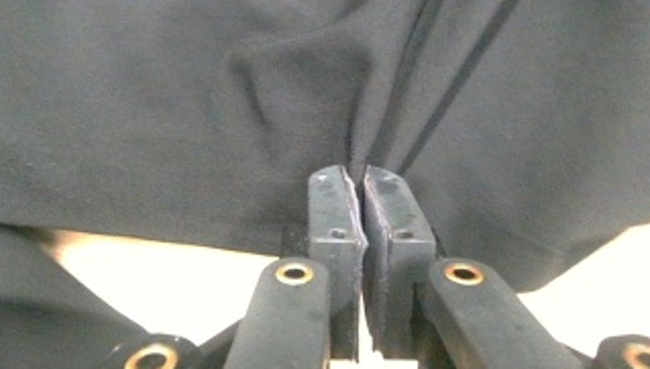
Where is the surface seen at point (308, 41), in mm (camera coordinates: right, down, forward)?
(-6, -51, 159)

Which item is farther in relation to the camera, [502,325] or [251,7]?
[251,7]

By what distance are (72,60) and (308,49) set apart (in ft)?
0.275

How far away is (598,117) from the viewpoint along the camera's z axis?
0.544 ft

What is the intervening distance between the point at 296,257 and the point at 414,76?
0.105m

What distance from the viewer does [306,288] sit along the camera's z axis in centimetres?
6.9

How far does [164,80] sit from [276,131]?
1.79 inches

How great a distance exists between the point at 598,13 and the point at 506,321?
167 mm

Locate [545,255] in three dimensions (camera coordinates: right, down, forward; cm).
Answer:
(6.3, 2.0, 12.9)

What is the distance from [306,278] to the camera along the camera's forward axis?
2.81 inches

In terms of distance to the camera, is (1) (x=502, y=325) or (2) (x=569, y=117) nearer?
(1) (x=502, y=325)

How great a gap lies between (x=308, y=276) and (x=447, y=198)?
0.077 m

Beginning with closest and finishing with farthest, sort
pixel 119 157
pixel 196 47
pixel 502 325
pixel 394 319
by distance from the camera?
pixel 502 325
pixel 394 319
pixel 119 157
pixel 196 47

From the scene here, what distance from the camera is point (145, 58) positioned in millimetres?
154

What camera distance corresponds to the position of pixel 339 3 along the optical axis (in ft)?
0.560

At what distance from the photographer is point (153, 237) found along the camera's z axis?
125mm

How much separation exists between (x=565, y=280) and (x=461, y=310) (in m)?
0.079

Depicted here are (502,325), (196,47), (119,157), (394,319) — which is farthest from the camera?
(196,47)

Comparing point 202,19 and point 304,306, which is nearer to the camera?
point 304,306

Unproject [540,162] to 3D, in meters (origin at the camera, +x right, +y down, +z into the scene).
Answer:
(0.073, -0.008, 0.151)

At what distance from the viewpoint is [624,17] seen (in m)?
0.174

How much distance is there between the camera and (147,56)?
0.155m

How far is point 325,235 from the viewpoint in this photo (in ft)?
0.267
